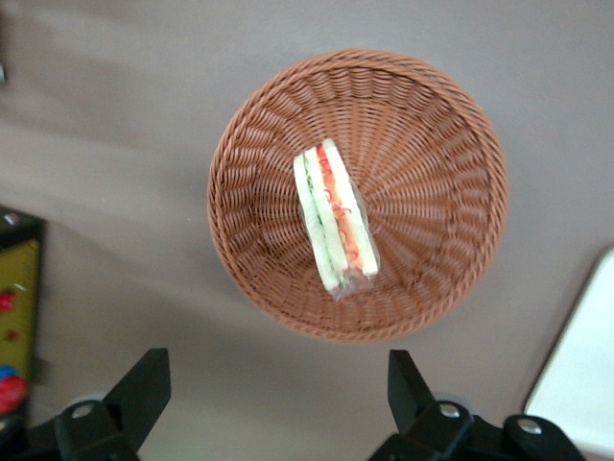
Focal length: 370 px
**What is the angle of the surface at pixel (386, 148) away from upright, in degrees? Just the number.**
80

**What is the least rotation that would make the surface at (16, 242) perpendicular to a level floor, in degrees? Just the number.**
2

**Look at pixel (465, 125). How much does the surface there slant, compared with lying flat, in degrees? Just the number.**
67

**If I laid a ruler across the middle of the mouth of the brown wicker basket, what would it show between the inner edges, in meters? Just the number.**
0.273

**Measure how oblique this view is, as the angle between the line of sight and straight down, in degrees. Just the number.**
16

